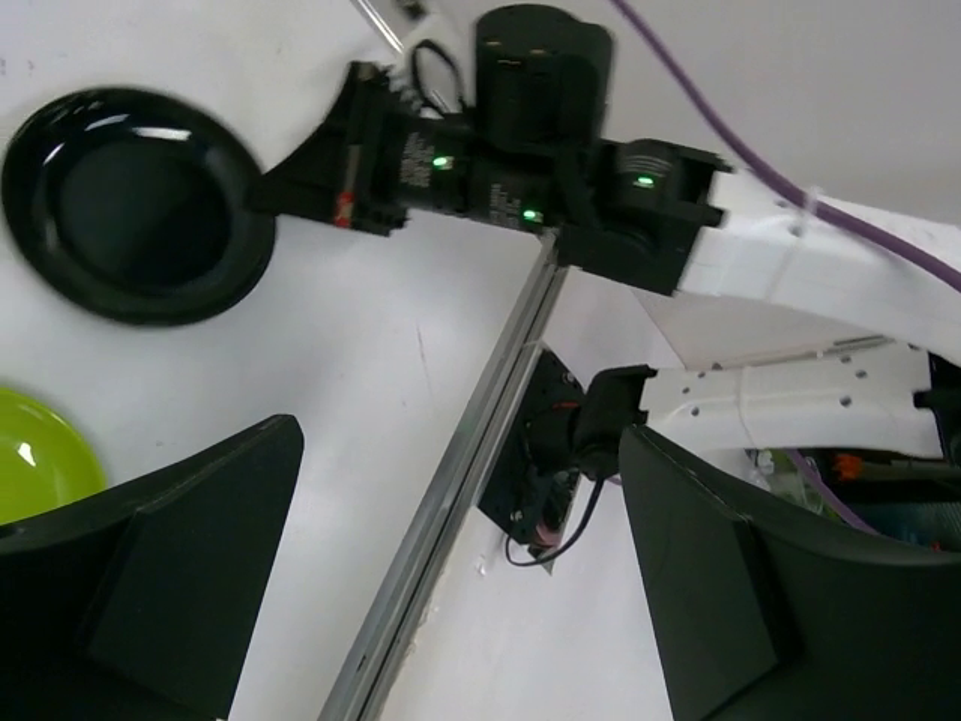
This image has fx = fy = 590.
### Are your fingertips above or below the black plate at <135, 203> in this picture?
Below.

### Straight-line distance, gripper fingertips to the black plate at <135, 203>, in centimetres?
32.7 cm.

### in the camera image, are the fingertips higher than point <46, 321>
No.

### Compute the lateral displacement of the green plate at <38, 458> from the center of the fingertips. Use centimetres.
Left: 23.1 cm.

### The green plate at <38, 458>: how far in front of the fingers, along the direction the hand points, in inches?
3.0 in.

